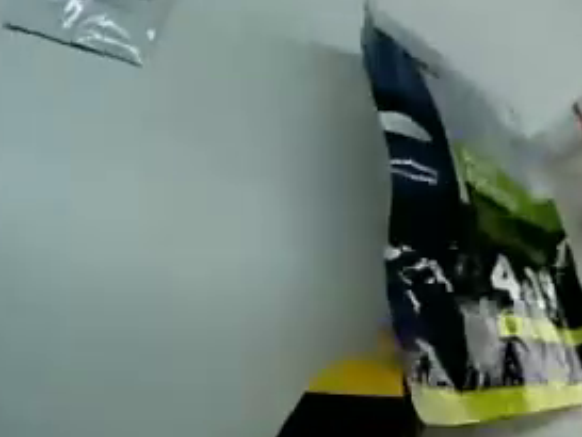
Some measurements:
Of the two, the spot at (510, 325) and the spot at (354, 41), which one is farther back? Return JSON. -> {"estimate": "spot at (354, 41)"}
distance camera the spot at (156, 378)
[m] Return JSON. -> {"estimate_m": 0.113}
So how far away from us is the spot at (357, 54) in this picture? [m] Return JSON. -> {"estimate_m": 0.188}
